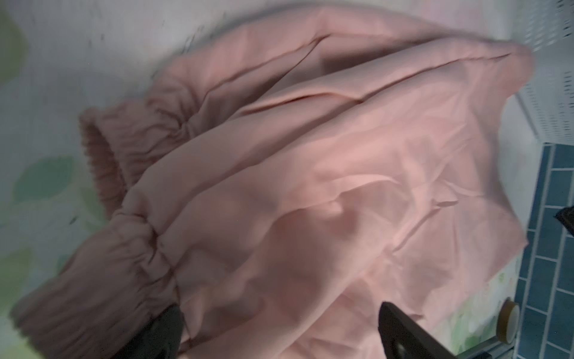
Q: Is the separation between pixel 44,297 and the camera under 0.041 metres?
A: no
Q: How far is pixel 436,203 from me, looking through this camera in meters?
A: 0.227 metres
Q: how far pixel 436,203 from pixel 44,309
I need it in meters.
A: 0.304 metres
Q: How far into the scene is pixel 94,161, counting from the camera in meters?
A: 0.102 metres
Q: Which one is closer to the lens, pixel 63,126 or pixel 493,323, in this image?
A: pixel 63,126
